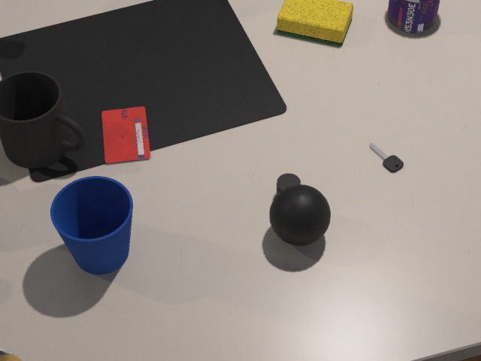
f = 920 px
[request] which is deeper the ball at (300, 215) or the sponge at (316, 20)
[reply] The sponge.
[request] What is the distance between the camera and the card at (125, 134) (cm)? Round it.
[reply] 111 centimetres.
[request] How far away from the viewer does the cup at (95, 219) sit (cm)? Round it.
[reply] 101 centimetres.
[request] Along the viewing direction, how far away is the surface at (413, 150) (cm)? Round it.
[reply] 109 centimetres.
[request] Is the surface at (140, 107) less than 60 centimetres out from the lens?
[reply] No.
